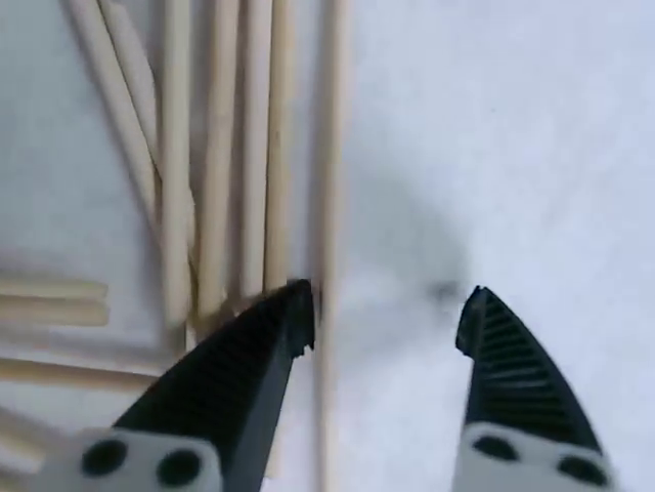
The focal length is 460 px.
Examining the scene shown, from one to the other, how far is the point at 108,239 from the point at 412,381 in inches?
3.80

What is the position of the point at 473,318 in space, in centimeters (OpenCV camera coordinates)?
(3.4, 1.8, 11.7)

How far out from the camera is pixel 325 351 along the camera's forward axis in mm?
137

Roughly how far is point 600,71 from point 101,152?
0.450 ft

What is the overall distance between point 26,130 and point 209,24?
5.3 centimetres

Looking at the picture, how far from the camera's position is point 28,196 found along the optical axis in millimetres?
118

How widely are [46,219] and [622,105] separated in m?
0.162

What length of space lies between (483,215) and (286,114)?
2.43 inches

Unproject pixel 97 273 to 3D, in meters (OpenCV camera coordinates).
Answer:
(-0.064, 0.007, 0.123)

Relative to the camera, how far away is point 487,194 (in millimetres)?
133

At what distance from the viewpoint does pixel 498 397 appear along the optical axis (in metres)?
0.089

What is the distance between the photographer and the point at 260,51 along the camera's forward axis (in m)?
0.114

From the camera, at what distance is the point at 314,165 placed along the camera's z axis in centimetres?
12.6

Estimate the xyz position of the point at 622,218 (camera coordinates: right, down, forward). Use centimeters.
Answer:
(8.6, -0.8, 14.1)

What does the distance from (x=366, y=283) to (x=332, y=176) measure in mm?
33

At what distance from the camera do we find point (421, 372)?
0.467ft

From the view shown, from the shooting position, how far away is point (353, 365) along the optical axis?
0.140m

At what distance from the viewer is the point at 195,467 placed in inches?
2.93
